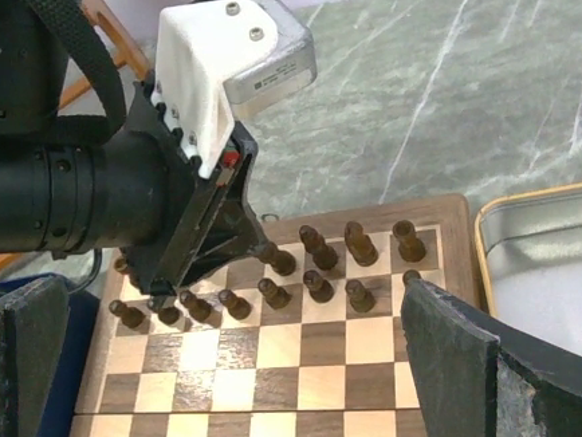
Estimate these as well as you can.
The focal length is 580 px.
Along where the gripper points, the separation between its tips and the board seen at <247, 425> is 6 cm.
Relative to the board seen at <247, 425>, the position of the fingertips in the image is higher.
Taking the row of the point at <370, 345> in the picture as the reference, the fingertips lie above it.
